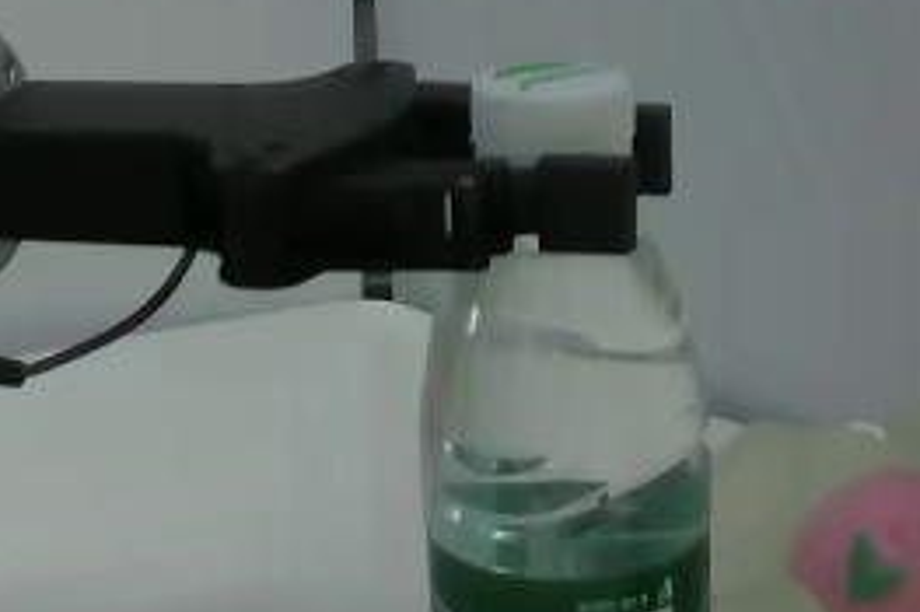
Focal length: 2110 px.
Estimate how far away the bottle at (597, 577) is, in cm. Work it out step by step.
True size ≈ 5.7 cm
Edges: (433, 579), (705, 576)
Size in the image = √((705 − 433)² + (579 − 576)²) = 272 px
Depth = focal length × true size ÷ size in the image = 2110 × 5.7 ÷ 272 = 44.2 cm
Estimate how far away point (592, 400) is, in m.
0.431
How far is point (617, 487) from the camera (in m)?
0.432
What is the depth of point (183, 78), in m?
0.976
